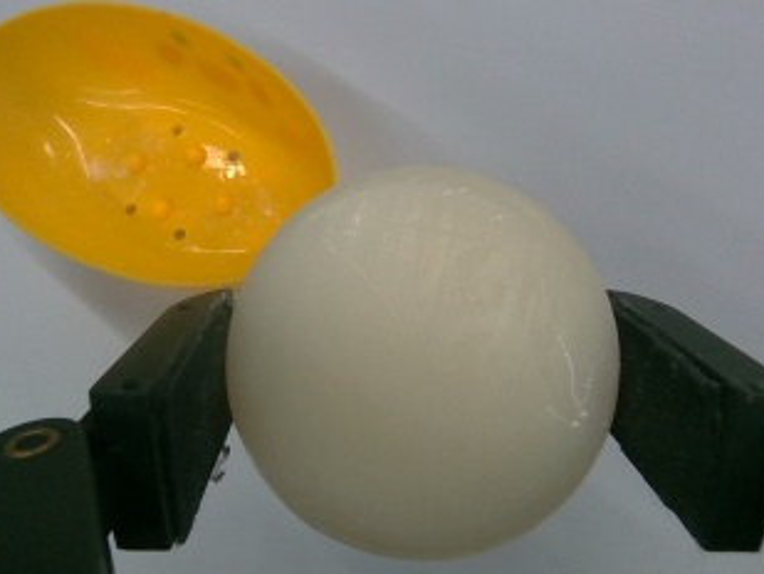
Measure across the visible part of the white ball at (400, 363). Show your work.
Physical span ~ 6.3 cm
Endpoints: (228, 363), (616, 363)
Span in pixels = 616 - 228 = 388 px
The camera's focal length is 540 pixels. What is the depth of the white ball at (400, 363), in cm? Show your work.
Distance from the camera = focal length * physical span / span in pixels = 540 * 6.3 / 388 = 8.8 cm
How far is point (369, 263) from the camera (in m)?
0.082
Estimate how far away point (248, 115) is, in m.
0.169
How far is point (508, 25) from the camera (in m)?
0.205
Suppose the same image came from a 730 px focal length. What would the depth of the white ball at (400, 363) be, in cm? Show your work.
Distance from the camera = focal length * physical span / span in pixels = 730 * 6.3 / 388 = 11.9 cm
